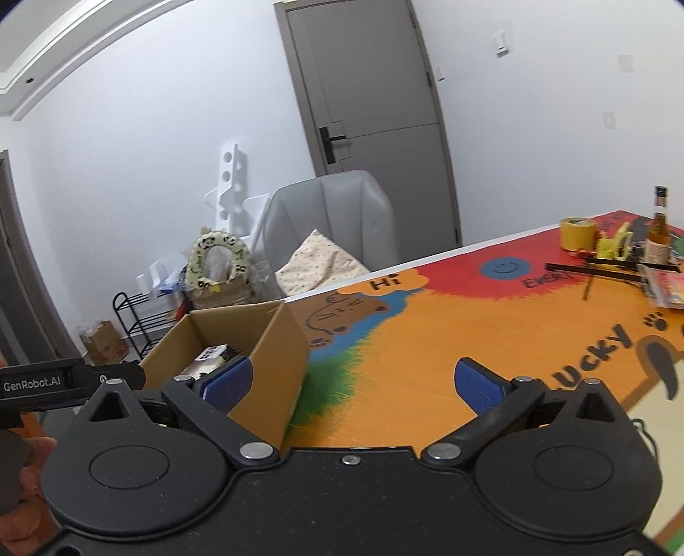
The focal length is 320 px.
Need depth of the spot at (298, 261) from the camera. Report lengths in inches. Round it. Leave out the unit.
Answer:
43
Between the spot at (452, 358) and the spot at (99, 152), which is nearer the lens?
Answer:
spot at (452, 358)
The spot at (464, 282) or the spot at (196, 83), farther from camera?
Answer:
spot at (196, 83)
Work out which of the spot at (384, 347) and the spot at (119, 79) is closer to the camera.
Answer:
spot at (384, 347)
